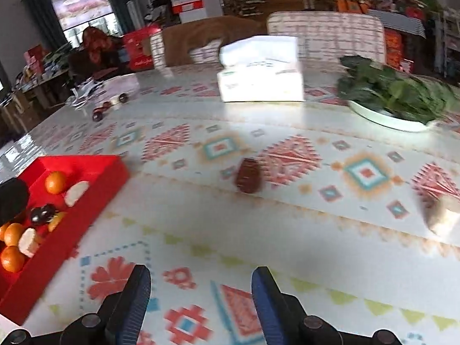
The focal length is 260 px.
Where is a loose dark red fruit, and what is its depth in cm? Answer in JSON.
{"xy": [249, 176], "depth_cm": 23.3}
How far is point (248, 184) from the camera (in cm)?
23.4
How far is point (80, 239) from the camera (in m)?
0.262
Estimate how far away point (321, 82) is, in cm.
41.2
